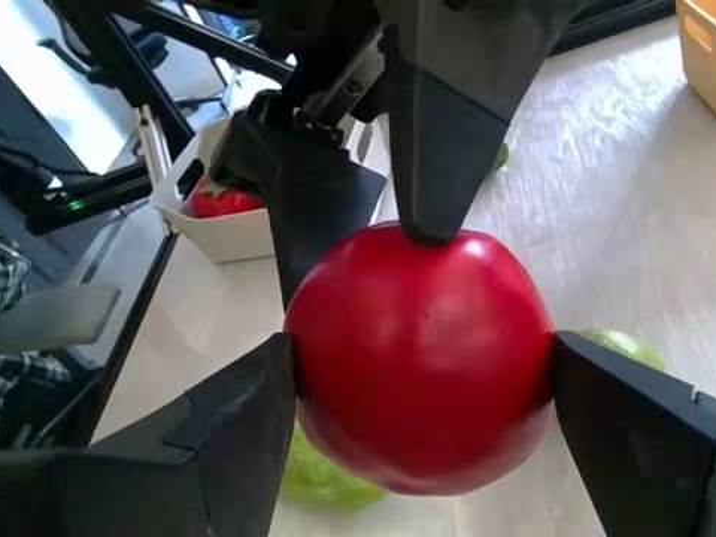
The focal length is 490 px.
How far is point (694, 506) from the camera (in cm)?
6.3
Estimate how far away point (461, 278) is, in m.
0.099
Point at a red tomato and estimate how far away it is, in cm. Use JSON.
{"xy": [418, 325], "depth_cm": 9.6}
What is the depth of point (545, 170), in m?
0.405
